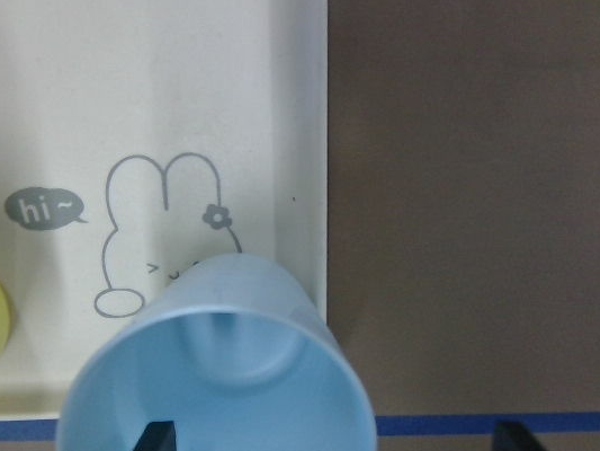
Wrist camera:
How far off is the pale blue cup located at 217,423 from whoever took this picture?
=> 184 millimeters.
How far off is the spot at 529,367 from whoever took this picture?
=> 220 millimeters.
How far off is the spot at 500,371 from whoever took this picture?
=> 220 millimeters.
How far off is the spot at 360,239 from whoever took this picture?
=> 204 millimeters.
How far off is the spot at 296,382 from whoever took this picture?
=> 194 millimeters.
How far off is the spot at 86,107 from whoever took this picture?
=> 186 millimeters.
